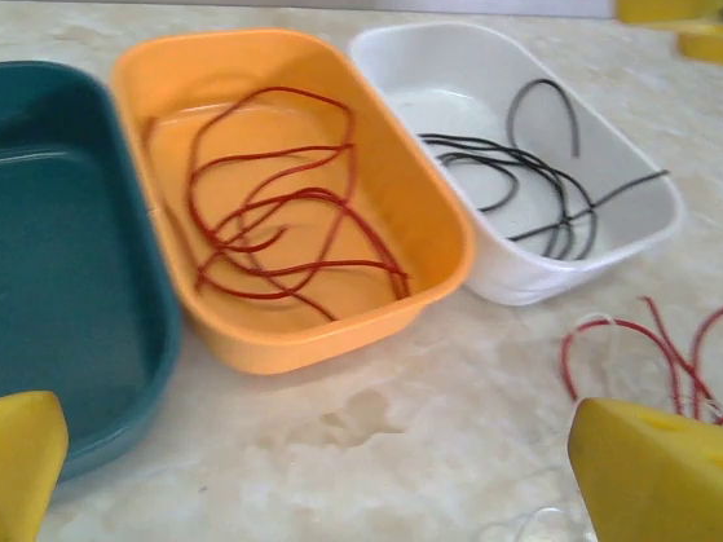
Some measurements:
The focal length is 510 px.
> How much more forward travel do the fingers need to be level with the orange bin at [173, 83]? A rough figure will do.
31 centimetres
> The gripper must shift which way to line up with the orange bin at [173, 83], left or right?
left
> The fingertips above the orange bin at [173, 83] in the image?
no
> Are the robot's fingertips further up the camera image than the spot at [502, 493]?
yes
